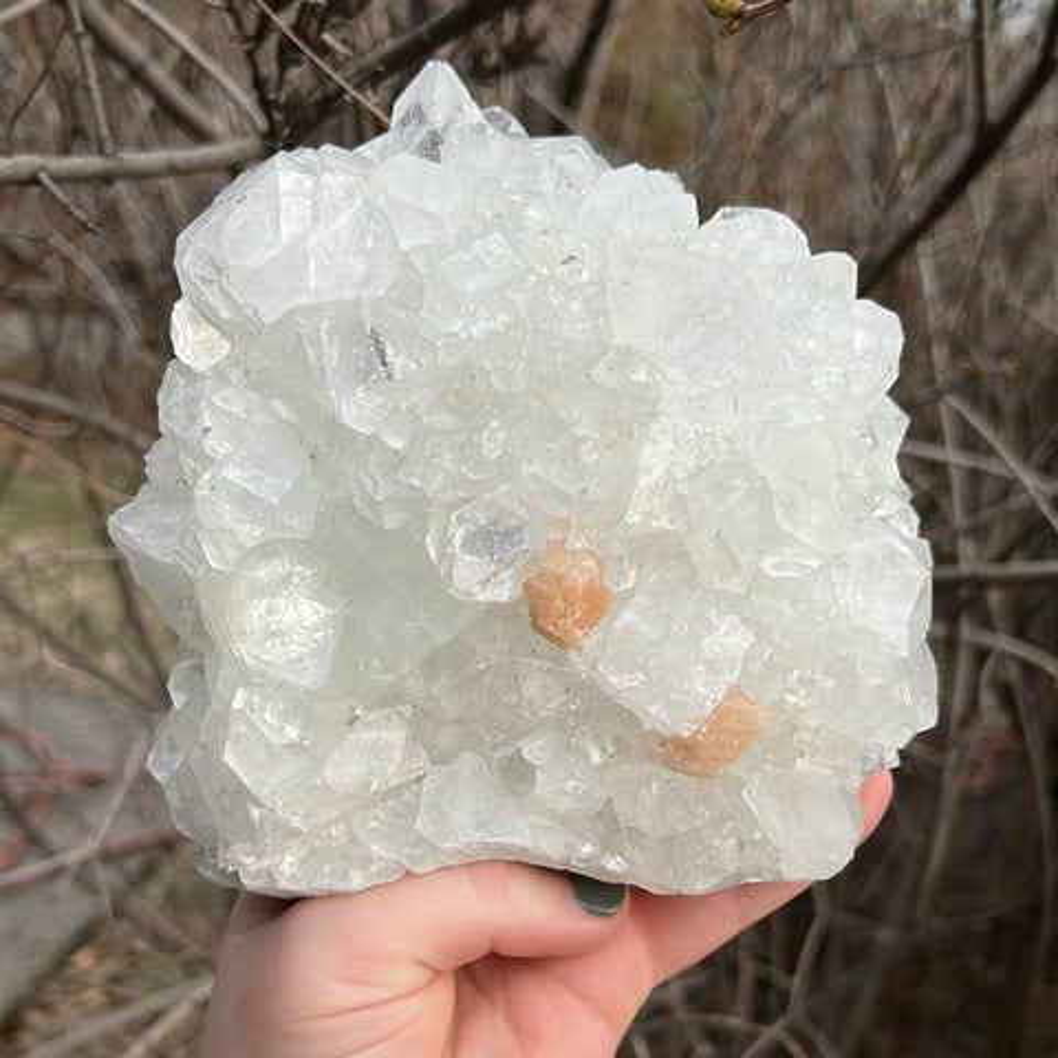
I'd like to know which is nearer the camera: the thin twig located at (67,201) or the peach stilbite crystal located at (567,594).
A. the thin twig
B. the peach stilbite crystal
B
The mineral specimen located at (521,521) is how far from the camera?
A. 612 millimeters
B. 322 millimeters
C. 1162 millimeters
B
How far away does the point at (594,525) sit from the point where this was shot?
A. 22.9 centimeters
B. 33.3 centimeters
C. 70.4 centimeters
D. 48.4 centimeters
B
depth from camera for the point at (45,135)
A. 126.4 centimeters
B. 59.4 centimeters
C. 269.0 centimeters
B
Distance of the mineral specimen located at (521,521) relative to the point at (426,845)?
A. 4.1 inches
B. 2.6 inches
B
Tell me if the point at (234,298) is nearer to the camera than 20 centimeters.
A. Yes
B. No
B
